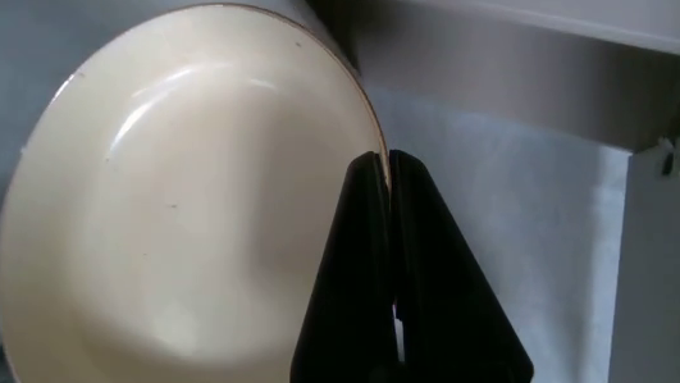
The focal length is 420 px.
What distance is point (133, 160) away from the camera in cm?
17.0

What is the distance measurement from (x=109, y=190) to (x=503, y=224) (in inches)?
24.44

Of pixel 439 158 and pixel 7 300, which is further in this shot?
pixel 439 158

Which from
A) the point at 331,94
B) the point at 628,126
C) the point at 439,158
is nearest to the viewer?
the point at 331,94

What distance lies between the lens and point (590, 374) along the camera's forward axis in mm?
631

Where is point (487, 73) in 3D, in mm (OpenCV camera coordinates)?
(203, -162, 564)

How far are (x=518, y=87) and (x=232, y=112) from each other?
494 mm

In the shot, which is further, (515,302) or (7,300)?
(515,302)

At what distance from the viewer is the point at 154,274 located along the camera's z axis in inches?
6.44

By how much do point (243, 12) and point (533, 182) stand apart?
62.6 centimetres

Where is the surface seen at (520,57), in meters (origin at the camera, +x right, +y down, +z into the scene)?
(0.243, -0.181, 0.549)

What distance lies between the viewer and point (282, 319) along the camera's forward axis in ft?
0.482

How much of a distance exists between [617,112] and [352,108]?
0.519 m

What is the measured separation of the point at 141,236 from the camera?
167mm

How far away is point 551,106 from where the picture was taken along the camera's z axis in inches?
21.22

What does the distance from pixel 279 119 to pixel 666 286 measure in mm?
384

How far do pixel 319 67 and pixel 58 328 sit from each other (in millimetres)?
130

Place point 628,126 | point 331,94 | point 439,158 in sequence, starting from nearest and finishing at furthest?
point 331,94 < point 628,126 < point 439,158

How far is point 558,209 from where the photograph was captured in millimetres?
647

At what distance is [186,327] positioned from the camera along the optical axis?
6.20 inches

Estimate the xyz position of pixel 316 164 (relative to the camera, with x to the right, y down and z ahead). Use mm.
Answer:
(-8, -9, 145)

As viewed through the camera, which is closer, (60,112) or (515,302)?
(60,112)

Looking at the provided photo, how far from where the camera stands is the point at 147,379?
15.0 centimetres
